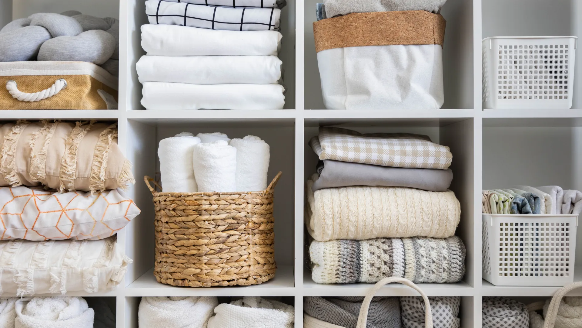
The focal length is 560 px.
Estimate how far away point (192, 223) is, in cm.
109.6
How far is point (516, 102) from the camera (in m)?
1.119
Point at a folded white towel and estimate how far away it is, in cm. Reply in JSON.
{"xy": [210, 69], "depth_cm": 113.4}
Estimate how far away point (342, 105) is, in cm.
114.0
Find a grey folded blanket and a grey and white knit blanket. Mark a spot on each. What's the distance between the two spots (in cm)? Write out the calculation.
Grey folded blanket: pixel (379, 175), depth ≈ 113.6 cm
Grey and white knit blanket: pixel (388, 260), depth ≈ 111.5 cm
Difference in the image plane ≈ 16.8 cm
Depth difference = 113.6 − 111.5 = 2.1 cm
Distance = √(difference in the image plane² + depth difference²) = √(16.8² + 2.1²) = 16.9 cm
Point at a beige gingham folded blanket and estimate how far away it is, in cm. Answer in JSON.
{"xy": [380, 148], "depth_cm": 113.6}
